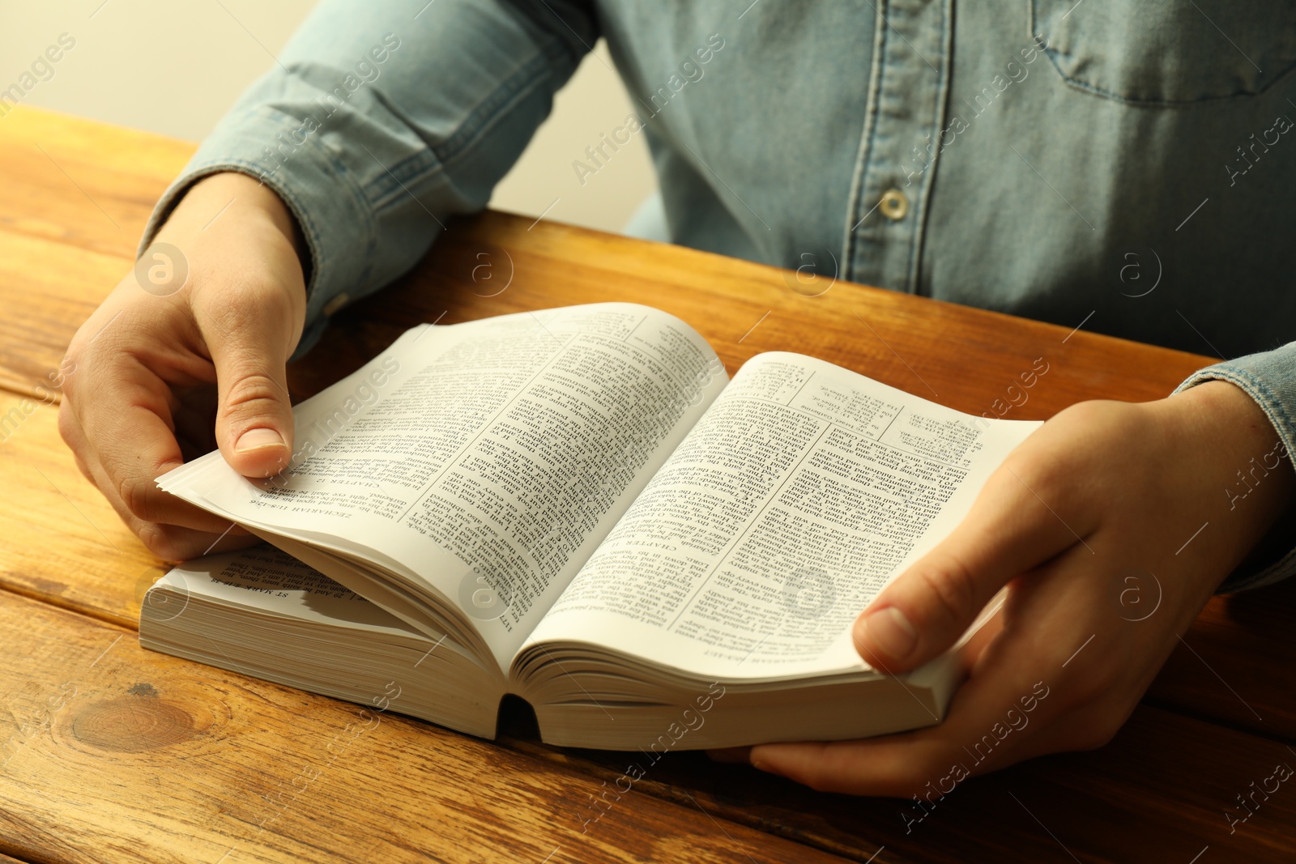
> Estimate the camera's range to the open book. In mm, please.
394 mm, roughly.
